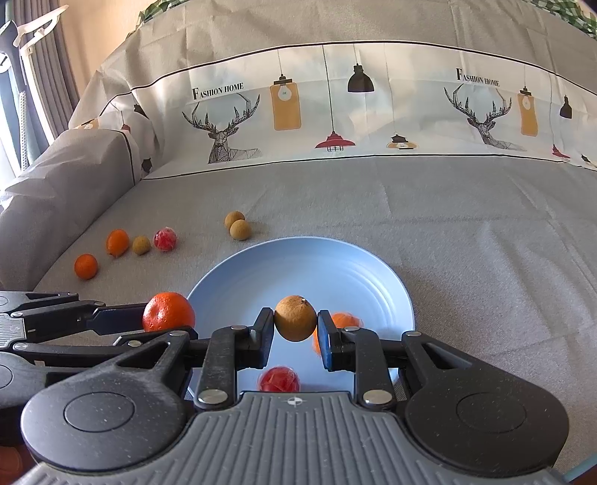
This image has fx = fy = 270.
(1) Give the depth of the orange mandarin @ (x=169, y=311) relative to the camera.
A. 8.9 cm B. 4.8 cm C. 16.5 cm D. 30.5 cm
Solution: C
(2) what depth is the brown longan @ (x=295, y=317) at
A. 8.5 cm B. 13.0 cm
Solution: B
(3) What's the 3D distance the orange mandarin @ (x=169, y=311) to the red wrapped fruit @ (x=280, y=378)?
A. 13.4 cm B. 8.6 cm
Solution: B
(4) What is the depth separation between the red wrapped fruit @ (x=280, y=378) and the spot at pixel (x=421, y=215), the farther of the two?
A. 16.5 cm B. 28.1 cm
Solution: A
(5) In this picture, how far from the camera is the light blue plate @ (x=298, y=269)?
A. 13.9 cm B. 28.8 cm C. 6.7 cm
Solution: B
